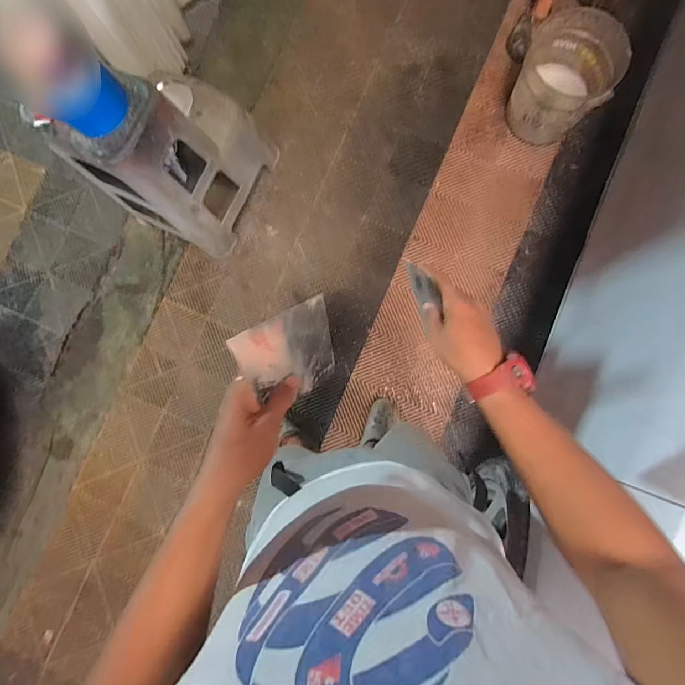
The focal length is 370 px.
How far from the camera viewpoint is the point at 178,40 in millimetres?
1425

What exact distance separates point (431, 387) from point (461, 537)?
109.1 cm

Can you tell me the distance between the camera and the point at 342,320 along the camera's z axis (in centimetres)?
148.7

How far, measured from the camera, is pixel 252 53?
1.539m

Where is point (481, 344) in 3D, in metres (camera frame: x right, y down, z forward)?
(0.169, 0.002, 0.446)

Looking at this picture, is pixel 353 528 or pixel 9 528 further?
pixel 9 528

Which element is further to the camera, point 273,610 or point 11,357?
point 11,357

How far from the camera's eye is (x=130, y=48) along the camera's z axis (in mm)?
1224

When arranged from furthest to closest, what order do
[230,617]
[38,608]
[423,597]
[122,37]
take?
[38,608] → [122,37] → [230,617] → [423,597]

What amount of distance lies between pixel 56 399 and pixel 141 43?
1.328 metres

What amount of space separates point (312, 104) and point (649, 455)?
1610mm

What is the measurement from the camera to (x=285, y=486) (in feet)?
1.896

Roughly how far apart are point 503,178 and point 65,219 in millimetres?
1791

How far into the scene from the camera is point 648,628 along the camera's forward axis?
0.289 meters

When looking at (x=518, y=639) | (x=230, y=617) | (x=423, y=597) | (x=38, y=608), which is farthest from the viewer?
(x=38, y=608)

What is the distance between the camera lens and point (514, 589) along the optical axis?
29.2 cm

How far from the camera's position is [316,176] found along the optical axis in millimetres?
1486

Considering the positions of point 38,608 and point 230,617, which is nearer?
point 230,617

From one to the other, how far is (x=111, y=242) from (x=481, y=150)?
1.551 metres

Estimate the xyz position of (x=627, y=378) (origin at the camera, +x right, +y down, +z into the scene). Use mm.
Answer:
(555, 68, 712)

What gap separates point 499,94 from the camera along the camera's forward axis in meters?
1.461

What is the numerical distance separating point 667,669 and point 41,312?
193.7 cm

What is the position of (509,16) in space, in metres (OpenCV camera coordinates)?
(0.678, -1.318, 1.449)
